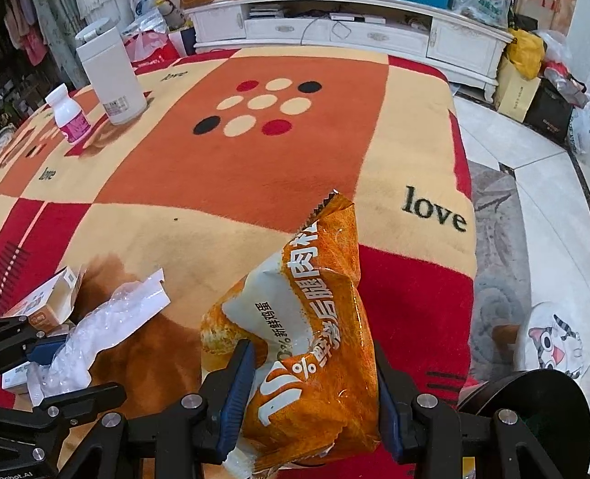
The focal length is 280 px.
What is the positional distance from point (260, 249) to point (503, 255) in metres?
0.836

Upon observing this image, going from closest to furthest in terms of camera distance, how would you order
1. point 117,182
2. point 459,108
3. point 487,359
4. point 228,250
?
point 228,250
point 117,182
point 487,359
point 459,108

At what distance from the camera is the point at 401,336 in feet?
0.496

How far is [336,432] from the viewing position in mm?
73

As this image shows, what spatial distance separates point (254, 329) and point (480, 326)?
0.715m

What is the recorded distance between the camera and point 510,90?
1.014 m

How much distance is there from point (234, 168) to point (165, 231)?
0.261 feet

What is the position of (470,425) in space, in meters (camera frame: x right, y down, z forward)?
(0.053, 0.054, 0.058)

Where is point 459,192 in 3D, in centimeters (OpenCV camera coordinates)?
(13.9, -4.4, 20.8)

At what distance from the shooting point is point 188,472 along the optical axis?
44mm

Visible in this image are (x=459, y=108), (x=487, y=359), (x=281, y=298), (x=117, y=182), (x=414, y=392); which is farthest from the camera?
(x=459, y=108)

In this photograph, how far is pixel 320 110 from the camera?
0.279m

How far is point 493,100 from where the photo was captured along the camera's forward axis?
1178 millimetres

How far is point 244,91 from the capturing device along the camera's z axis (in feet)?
1.055

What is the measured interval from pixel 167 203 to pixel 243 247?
88 mm

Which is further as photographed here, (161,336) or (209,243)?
(209,243)

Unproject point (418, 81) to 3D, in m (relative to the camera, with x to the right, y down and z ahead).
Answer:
(0.168, -0.227, 0.322)

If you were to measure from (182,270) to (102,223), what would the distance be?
12.0 cm

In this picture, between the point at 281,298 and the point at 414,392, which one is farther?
the point at 281,298

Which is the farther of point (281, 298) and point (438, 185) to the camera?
point (438, 185)

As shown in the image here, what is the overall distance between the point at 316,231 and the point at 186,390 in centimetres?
12.6

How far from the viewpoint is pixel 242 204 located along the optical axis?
0.698 feet

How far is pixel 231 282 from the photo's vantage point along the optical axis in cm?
17.9
